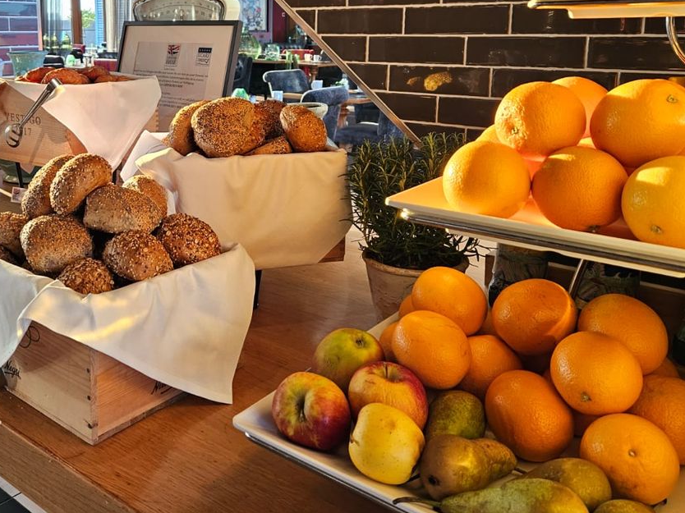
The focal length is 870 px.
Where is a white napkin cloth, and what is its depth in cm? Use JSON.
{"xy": [125, 319], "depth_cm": 94.3}
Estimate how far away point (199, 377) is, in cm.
103.0
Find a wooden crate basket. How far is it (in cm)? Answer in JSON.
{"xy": [56, 373], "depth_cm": 98.9}
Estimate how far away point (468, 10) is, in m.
1.595
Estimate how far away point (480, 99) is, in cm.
159.7
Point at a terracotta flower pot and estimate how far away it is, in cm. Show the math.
Position in the image: (393, 284)
Endpoints: (370, 290), (466, 263)
Apparent size = √((466 - 370)² + (290 - 263)²) = 100 px
Real size ≈ 13.6 cm
Depth = focal length × real size / apparent size = 870 × 13.6 / 100 = 118.3 cm
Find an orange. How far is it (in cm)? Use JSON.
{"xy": [679, 203], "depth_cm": 69.4}
